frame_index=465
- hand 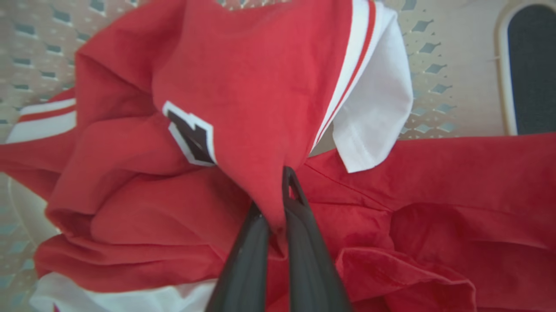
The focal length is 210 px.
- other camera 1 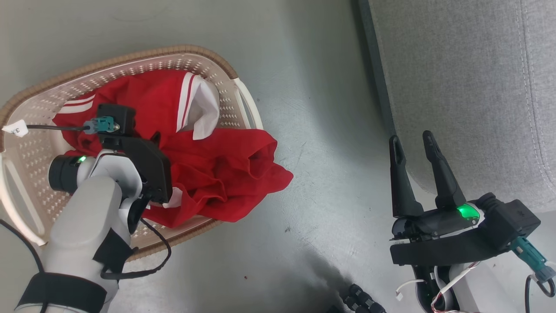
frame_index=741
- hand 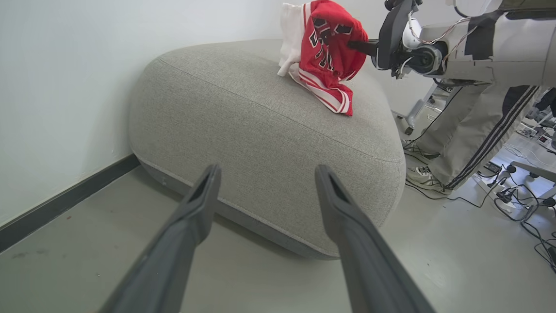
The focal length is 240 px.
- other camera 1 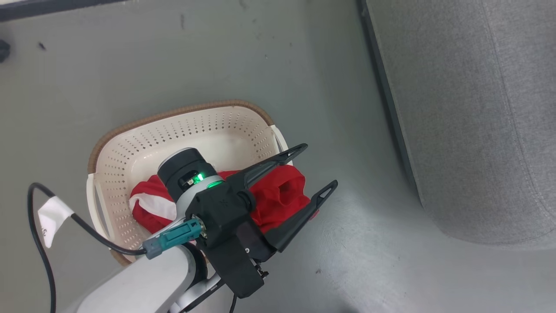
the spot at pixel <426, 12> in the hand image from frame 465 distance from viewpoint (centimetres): 10.9
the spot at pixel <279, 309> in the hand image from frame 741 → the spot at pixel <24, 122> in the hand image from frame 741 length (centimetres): 55.9
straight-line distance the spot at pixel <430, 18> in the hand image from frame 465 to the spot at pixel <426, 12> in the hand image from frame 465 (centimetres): 0.4
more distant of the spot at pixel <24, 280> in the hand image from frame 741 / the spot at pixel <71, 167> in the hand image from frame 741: spot at pixel <71, 167> in the hand image from frame 741
